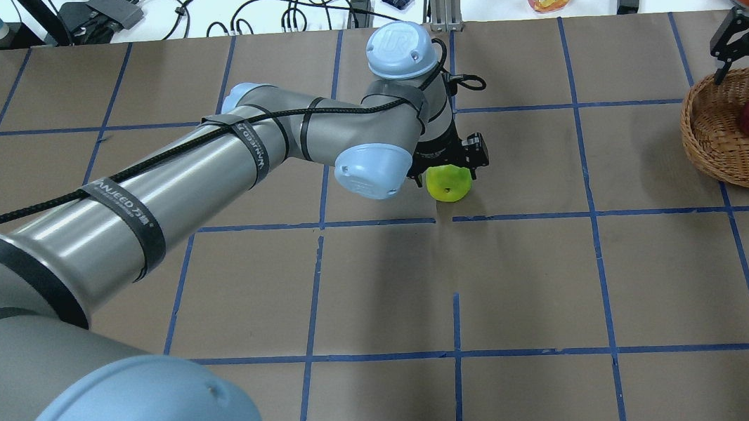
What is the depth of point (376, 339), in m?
0.801
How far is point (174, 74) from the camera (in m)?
1.067
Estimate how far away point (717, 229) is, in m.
0.846
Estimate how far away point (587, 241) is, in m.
0.855
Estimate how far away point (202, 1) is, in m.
1.266
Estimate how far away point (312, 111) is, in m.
0.549
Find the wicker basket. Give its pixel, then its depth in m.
(748, 127), 0.883 m
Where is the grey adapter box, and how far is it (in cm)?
(125, 12), 123.1 cm
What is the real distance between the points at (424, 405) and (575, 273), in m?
0.329
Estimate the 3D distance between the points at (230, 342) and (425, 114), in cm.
52.5
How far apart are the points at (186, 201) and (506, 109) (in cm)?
69.9
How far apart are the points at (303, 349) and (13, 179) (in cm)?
72.0
